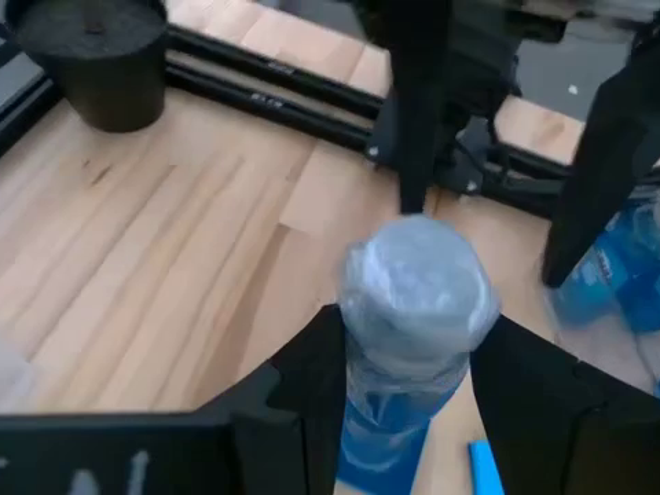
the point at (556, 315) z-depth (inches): 16
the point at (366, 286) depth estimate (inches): 3
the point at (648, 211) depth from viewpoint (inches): 12
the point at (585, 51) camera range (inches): 88
